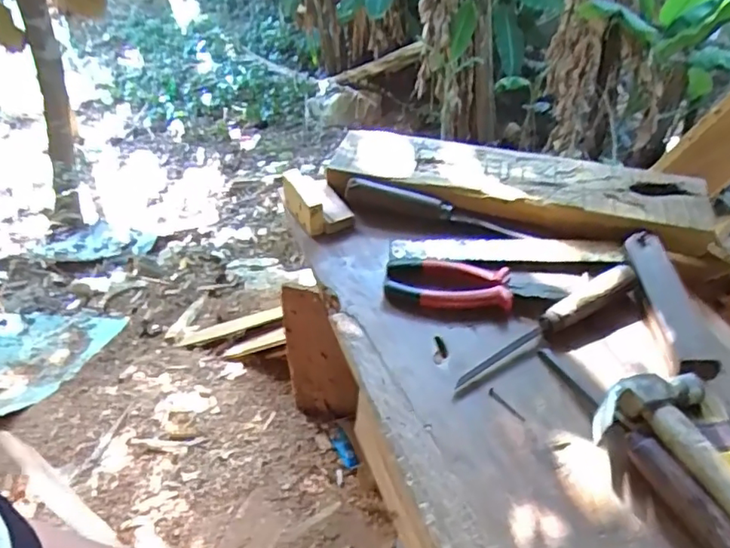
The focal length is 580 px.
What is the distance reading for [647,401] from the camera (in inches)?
18.86

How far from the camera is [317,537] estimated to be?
3.848ft

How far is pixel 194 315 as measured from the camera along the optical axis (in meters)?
2.460

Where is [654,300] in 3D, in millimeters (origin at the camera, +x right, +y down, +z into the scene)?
(293, 26, 583)

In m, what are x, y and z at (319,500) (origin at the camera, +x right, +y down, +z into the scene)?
(-0.098, 0.487, 1.243)

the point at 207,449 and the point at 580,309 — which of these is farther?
the point at 207,449

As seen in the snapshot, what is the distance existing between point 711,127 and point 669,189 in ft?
0.800

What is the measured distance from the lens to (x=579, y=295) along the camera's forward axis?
1.935 feet

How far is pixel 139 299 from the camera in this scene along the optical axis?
277.8 cm

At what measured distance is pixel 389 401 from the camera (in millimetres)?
529

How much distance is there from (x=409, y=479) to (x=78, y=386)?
1462 millimetres

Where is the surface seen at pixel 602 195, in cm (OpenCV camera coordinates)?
(28.6, -9.5, 69.4)

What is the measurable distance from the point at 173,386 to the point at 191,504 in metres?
0.455

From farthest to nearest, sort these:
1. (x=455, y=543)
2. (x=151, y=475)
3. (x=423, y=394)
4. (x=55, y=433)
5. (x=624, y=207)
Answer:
1. (x=55, y=433)
2. (x=151, y=475)
3. (x=624, y=207)
4. (x=423, y=394)
5. (x=455, y=543)

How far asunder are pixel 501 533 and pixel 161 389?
1.367 metres

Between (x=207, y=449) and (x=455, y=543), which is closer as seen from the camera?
(x=455, y=543)

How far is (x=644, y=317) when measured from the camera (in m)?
0.600

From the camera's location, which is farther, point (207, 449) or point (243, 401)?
point (243, 401)

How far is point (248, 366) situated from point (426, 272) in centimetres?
114.3

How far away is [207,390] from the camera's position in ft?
5.219

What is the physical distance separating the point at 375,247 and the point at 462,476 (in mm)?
300

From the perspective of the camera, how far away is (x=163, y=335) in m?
2.204

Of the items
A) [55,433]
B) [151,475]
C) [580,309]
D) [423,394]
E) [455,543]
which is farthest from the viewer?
[55,433]
